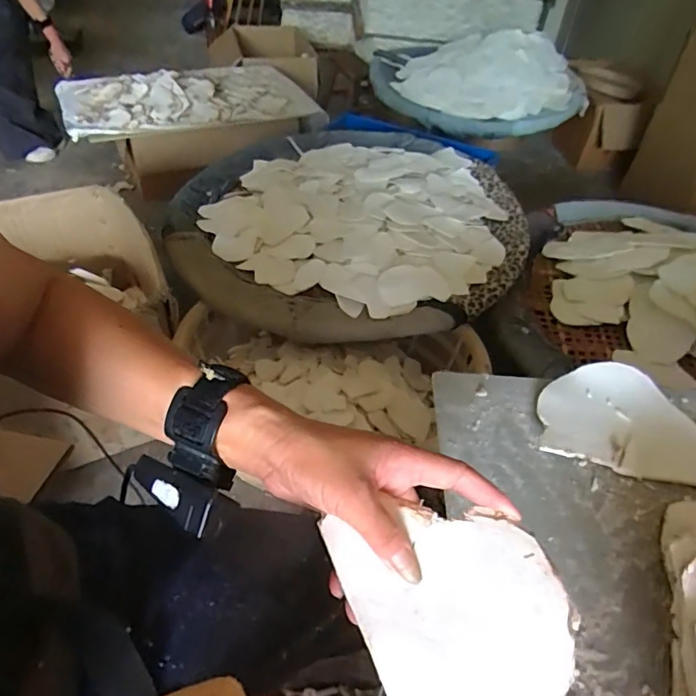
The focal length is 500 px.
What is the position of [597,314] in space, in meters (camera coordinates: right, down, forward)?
(0.498, -0.069, 1.031)

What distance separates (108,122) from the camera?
5.579 feet

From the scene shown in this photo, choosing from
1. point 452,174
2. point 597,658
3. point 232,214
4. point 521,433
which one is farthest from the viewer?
point 452,174

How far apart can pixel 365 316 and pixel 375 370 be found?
4.45 inches

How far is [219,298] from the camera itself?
1.04 metres

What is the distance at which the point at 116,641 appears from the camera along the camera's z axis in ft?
1.08

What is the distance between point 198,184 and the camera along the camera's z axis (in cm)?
138.9

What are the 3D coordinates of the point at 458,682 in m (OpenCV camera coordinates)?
(0.056, 0.170, 0.260)

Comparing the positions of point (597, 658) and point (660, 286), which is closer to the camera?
point (597, 658)

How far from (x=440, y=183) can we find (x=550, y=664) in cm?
126.1

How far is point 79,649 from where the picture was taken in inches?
12.35

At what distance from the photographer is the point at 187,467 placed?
1.040ft

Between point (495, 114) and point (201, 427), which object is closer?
point (201, 427)

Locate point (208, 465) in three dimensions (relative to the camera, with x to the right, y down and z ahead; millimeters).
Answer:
(-89, 74, 315)

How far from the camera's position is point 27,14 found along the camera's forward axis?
6.275 ft

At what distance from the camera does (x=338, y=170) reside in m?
1.43

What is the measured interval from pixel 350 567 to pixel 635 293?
956 millimetres

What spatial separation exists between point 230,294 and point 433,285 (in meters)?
0.42

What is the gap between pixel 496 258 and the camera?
113.2 cm

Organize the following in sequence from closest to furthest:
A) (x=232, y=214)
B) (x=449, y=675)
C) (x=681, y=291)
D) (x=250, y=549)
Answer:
(x=449, y=675)
(x=250, y=549)
(x=681, y=291)
(x=232, y=214)

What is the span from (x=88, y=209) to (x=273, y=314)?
66.5 cm

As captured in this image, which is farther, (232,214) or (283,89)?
(283,89)

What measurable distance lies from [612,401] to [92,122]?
1.82 metres
